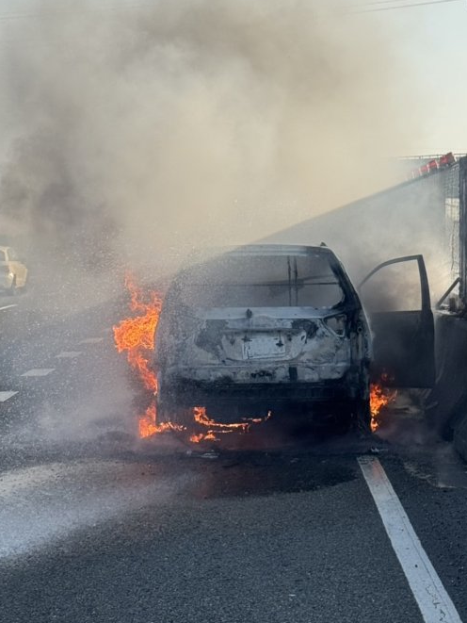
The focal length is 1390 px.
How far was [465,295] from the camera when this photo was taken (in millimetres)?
13405

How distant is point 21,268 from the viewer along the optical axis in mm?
41225

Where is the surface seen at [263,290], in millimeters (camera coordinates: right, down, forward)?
(222, -154, 10364)

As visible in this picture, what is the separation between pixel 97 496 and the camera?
28.5 ft

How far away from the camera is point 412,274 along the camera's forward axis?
14736mm

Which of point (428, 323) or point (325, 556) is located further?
point (428, 323)

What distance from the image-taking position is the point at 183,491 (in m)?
8.79

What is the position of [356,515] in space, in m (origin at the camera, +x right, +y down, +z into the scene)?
(0.70, 1.16, 7.86)

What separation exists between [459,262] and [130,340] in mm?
3444

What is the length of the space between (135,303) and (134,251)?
11.3 metres

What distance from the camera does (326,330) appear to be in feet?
33.2

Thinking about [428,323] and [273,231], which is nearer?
[428,323]

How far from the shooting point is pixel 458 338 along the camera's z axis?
11991 millimetres

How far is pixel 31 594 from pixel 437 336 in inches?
306

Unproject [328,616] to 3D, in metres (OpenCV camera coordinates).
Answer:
(0.39, 1.25, 5.66)

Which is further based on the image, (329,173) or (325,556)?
(329,173)

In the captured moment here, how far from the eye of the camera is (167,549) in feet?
23.3

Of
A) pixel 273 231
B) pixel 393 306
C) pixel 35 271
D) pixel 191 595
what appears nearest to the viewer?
pixel 191 595

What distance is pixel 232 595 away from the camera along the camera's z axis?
20.0ft

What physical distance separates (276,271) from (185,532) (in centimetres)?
336

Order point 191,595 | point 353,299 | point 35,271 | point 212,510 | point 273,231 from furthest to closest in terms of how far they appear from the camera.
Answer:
1. point 35,271
2. point 273,231
3. point 353,299
4. point 212,510
5. point 191,595

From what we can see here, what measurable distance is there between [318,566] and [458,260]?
9.02m

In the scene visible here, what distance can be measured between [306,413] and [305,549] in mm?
3189
